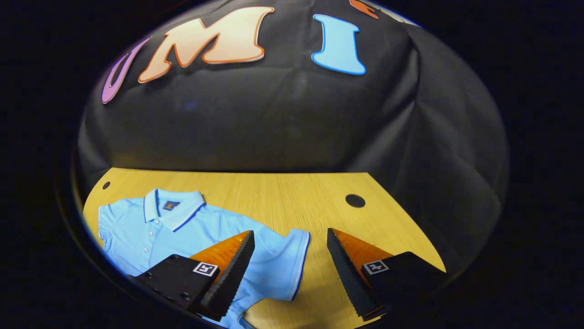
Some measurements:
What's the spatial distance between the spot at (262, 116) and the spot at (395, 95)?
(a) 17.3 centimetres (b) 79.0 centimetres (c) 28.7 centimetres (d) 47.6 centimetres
d
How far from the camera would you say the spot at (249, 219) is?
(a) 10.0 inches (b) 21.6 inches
a
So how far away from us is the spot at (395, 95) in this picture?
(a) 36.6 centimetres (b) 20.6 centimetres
a
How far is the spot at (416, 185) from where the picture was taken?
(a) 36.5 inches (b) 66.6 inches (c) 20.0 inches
c
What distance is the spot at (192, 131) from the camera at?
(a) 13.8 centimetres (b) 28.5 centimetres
b
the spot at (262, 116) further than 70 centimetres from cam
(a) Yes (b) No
b
